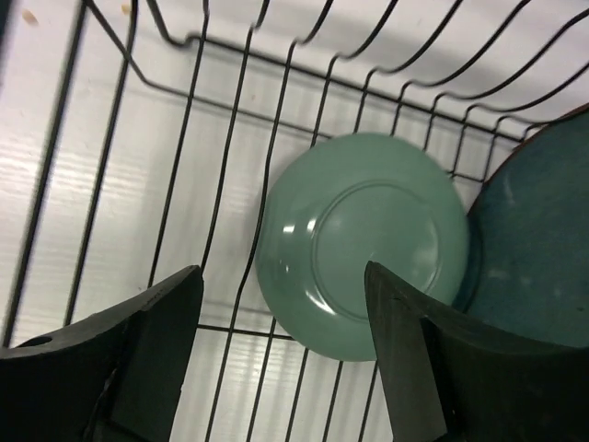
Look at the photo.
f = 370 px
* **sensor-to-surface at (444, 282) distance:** 25.5 cm.
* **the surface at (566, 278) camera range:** 19.5 cm.
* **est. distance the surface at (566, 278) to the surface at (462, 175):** 12.0 cm.
